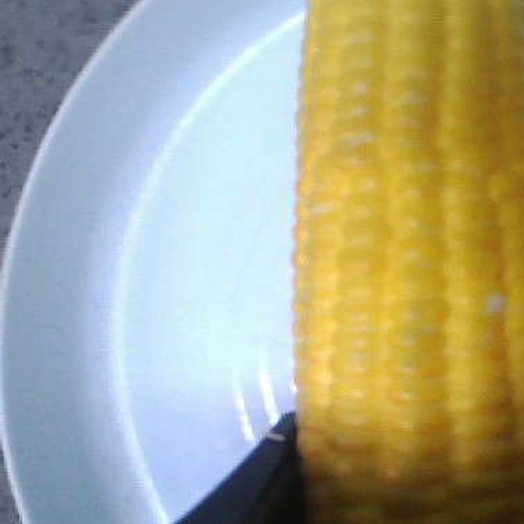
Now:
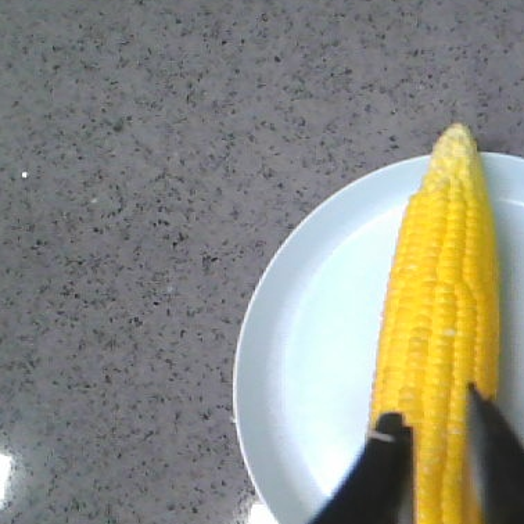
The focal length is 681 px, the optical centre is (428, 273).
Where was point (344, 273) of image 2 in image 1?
[228, 155]
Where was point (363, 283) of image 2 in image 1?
[268, 172]
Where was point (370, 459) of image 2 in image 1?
on the gripper
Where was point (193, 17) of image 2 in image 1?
out of view
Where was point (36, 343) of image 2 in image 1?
out of view
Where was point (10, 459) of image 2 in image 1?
out of view
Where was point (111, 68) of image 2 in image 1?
out of view
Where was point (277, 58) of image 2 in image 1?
out of view
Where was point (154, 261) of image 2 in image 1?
out of view
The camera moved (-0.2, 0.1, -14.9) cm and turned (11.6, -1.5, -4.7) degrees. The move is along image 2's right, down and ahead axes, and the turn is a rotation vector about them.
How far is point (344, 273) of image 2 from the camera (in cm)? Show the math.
Match in image 1: (228, 155)
Lens distortion: small
Without the rotation = (228, 155) rotated by (-11.6, 1.5, 4.7) degrees = (255, 279)
Disparity in x = 255 - 344 = -89 px
Pixels from centre = 255 - 428 = -173 px
Depth = (focal length * move right - pixels from centre * move ahead) / disparity = (681 * (-0.2) - (-173) * (-14.9)) / (-89) = (-136.2 - 2577.7) / (-89) = -2713.9 / (-89) = 30.5 cm
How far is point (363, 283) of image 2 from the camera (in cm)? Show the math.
Match in image 1: (268, 172)
Lens distortion: small
Without the rotation = (268, 172) rotated by (-11.6, 1.5, 4.7) degrees = (291, 299)
Disparity in x = 291 - 363 = -72 px
Pixels from centre = 291 - 428 = -137 px
Depth = (focal length * move right - pixels from centre * move ahead) / disparity = (681 * (-0.2) - (-137) * (-14.9)) / (-72) = (-136.2 - 2041.3) / (-72) = -2177.5 / (-72) = 30.2 cm
